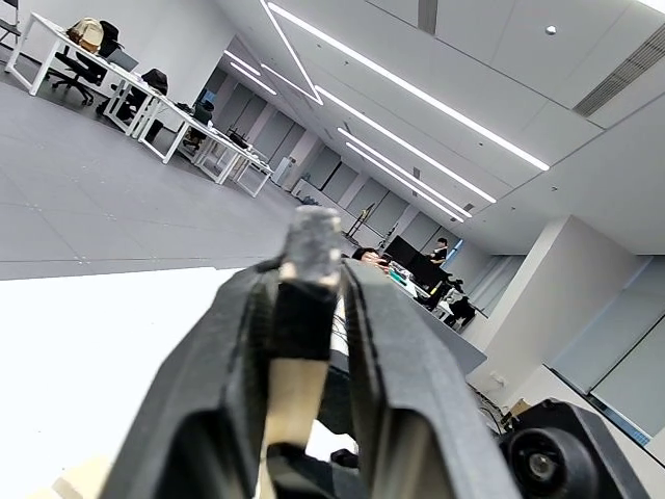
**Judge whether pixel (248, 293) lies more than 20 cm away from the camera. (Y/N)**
N

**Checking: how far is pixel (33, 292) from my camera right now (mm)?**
approx. 402 mm

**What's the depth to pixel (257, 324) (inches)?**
approx. 2.8 in

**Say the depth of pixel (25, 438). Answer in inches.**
approx. 10.6 in

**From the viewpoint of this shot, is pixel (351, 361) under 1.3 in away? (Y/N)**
N

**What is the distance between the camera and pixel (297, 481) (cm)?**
approx. 10.2 cm

